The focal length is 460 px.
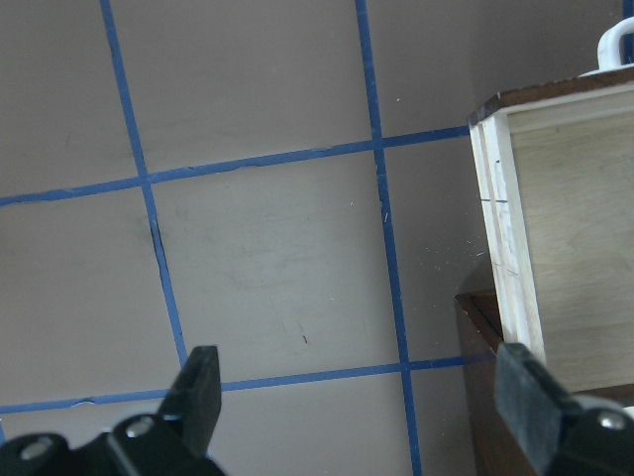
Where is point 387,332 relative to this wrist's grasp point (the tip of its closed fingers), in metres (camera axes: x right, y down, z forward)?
(0.054, 0.061, 0.324)

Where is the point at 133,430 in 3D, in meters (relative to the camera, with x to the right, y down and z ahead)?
(-0.040, 0.041, 0.097)

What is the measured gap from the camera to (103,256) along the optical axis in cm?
48.3

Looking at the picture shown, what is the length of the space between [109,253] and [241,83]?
0.727 ft

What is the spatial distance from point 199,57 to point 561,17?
0.336 metres

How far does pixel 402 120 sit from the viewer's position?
0.443m

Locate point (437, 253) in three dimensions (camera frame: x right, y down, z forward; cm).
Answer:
(11.3, 1.6, 46.5)

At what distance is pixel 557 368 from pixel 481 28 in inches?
11.88

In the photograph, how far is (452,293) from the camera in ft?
1.547

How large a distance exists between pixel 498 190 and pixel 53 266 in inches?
17.50

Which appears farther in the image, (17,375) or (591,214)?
(17,375)

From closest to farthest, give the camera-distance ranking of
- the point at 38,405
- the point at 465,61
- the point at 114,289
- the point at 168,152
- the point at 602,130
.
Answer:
the point at 602,130 < the point at 465,61 < the point at 168,152 < the point at 114,289 < the point at 38,405

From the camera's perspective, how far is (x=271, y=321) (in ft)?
1.598

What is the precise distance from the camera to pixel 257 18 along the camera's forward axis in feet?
1.415

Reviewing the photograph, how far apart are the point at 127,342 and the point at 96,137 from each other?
8.56 inches

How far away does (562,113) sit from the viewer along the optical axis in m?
0.312

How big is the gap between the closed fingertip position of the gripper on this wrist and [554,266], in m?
0.242

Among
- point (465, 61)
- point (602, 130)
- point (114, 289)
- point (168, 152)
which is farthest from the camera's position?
point (114, 289)

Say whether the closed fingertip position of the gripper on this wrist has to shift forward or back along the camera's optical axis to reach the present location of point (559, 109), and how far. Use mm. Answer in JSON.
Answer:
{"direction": "forward", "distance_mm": 148}

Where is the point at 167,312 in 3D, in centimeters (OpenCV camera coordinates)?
(-16.7, 8.1, 49.1)

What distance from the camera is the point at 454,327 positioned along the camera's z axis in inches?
18.81

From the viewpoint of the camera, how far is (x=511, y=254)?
0.304m

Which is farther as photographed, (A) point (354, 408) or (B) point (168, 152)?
(A) point (354, 408)

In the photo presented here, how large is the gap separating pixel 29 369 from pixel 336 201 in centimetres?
38.9

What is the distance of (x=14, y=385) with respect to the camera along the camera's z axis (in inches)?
20.36

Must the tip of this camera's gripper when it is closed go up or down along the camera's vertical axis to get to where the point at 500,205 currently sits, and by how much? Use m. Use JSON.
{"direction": "up", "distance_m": 0.059}

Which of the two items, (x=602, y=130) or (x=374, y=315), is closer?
(x=602, y=130)
